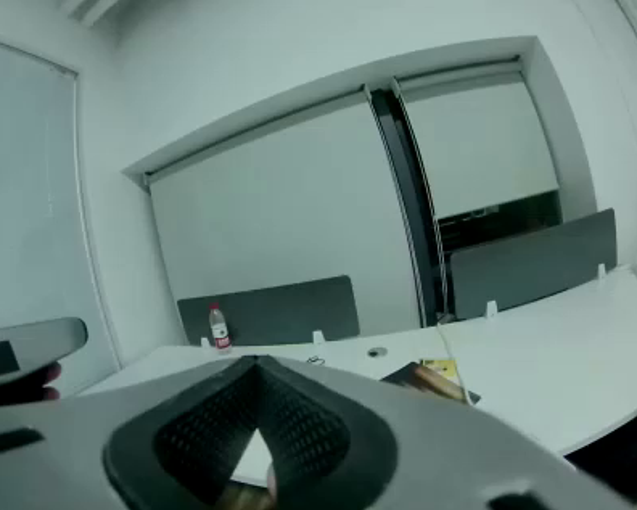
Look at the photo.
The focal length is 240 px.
| the surface at (444, 230) depth | 1050 mm |
| depth reading for the surface at (447, 293) | 1063 mm |
| the surface at (161, 213) range from camera | 1166 mm |
